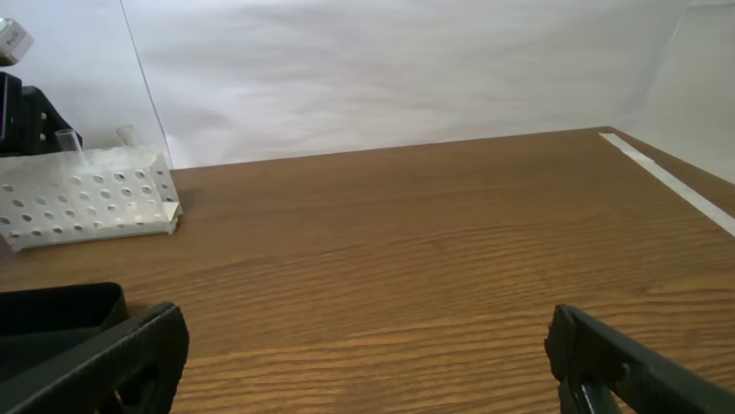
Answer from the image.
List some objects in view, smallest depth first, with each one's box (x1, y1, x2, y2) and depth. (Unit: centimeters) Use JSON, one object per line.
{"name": "black plastic bin", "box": [0, 283, 129, 383], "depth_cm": 32.2}
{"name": "white perforated rack", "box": [0, 146, 181, 252], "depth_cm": 41.0}
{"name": "clear plastic tube", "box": [116, 124, 139, 146], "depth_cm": 56.2}

